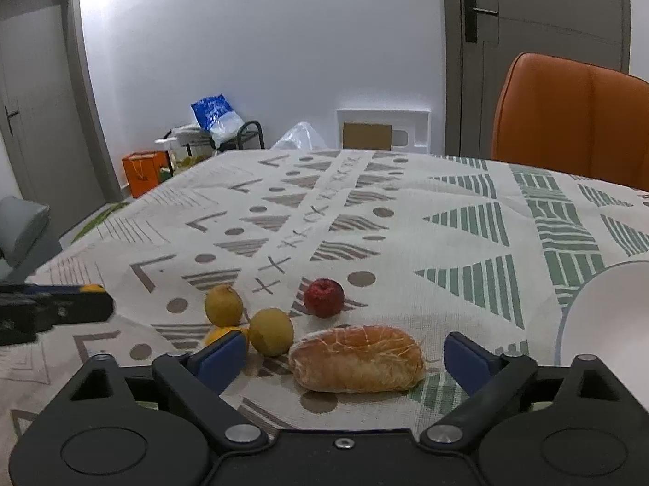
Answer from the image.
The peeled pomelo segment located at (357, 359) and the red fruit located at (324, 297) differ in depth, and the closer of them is the peeled pomelo segment.
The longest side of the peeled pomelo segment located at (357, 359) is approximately 0.069m.
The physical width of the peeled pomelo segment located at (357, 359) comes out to 0.035m.
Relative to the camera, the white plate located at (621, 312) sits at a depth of 0.153m.
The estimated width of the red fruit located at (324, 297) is 0.025m.
